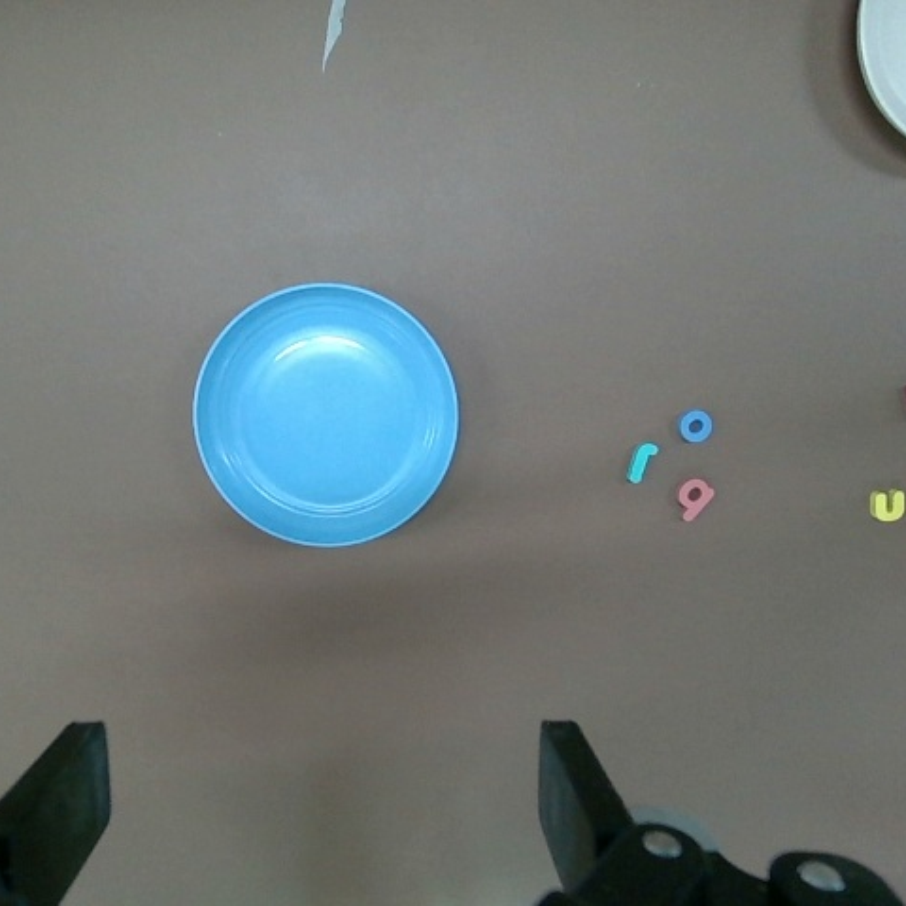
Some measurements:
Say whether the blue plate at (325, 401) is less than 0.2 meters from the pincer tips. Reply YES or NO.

NO.

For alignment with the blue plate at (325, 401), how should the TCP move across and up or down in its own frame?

Left 0.026 meters, up 0.073 meters.

